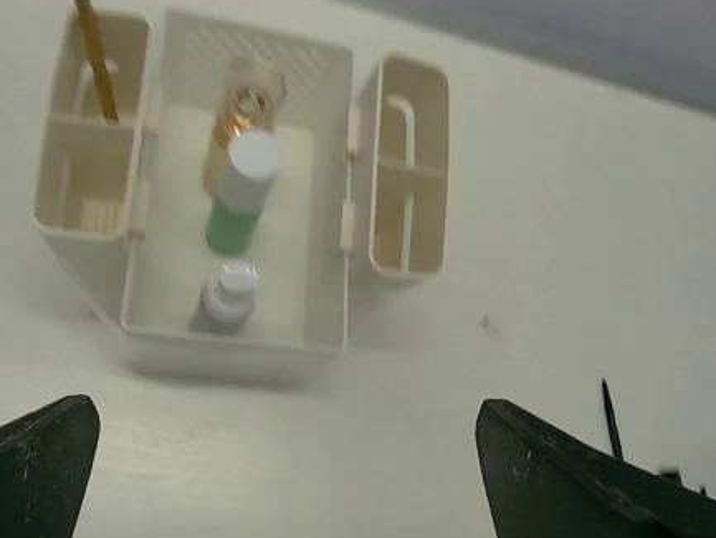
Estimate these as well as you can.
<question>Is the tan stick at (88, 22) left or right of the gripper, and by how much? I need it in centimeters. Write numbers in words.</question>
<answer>Eleven centimetres to the left.</answer>
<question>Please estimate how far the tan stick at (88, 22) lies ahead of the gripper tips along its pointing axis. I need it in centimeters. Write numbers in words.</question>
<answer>Twenty-four centimetres.</answer>
